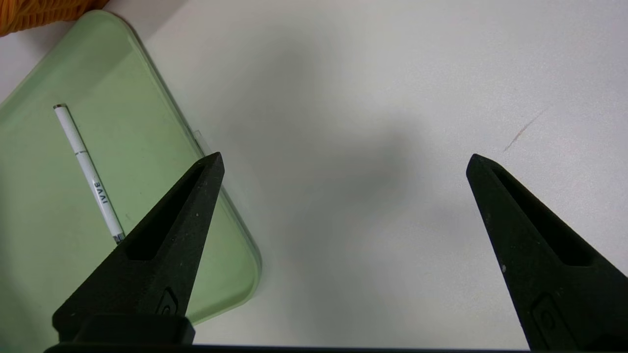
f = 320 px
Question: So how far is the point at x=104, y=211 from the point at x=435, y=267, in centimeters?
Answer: 28.7 centimeters.

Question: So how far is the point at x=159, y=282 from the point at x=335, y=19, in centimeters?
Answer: 19.9 centimeters.

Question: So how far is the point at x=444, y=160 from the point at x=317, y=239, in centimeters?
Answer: 10.6 centimeters.

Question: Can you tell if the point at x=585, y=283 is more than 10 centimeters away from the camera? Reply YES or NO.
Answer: NO.

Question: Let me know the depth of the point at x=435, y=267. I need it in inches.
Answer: 8.6 inches.

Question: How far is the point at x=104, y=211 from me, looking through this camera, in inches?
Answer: 11.4 inches.

